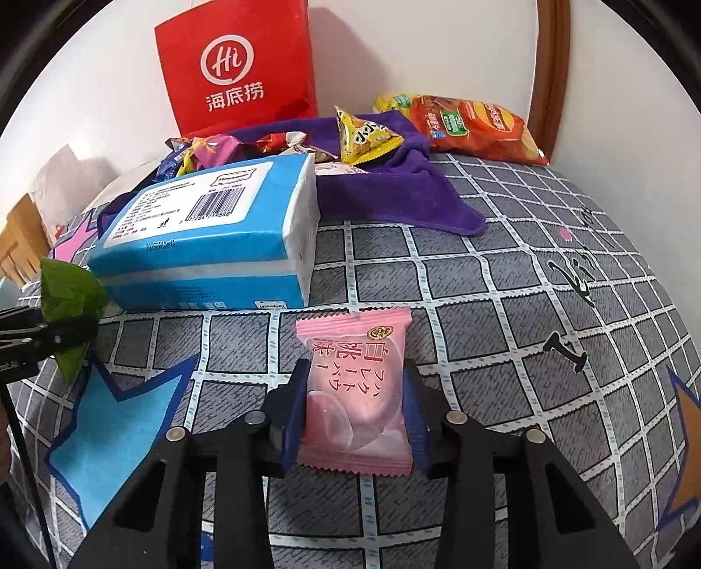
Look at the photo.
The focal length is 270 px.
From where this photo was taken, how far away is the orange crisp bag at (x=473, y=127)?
The depth is 0.268 metres.
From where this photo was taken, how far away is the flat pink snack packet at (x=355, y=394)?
The depth is 0.101 metres.
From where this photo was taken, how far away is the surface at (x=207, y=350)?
The depth is 0.131 metres.
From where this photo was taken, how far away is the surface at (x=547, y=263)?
The depth is 0.161 metres.
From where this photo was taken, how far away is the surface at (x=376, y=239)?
The depth is 0.184 metres.
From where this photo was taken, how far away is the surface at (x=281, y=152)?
The depth is 0.241 metres.
